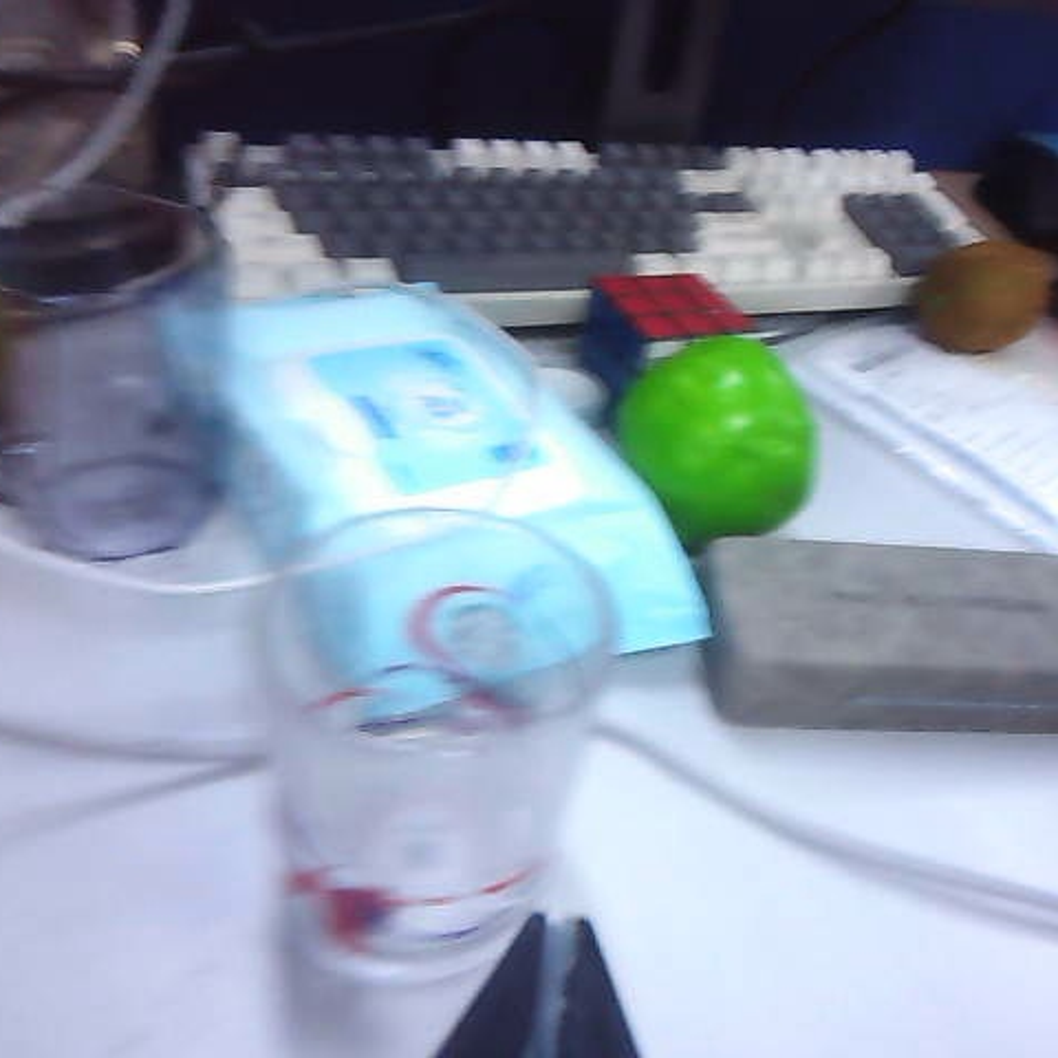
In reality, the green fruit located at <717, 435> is 64mm wide.
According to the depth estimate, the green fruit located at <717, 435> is 355mm from the camera.
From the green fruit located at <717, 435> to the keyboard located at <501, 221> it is 224mm.
